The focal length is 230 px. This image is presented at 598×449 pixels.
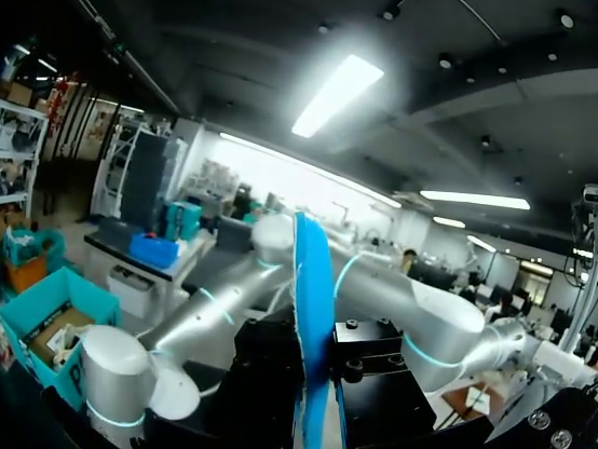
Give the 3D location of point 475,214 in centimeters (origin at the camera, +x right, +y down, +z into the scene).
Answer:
(492.4, -27.2, 501.0)

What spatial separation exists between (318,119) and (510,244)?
7.287m

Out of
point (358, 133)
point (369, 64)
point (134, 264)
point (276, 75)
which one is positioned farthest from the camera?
point (358, 133)

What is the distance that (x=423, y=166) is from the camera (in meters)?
4.811

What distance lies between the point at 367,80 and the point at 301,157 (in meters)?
4.770

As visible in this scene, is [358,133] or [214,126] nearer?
[358,133]

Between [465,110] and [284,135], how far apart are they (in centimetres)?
502.1

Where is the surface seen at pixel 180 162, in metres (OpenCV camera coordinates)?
(-3.572, -1.817, 6.003)

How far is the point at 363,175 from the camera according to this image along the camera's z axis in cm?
624.4

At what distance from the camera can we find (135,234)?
1.255 m

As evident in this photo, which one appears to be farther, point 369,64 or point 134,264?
point 369,64

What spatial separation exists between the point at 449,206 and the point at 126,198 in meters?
7.015

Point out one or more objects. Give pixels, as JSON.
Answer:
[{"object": "blue insole", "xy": [313, 310]}]

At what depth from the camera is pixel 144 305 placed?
1374 millimetres

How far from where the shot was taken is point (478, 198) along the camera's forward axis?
2917mm

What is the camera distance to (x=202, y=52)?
117.63 inches

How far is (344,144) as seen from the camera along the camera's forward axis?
483.4cm

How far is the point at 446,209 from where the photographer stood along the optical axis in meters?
5.705
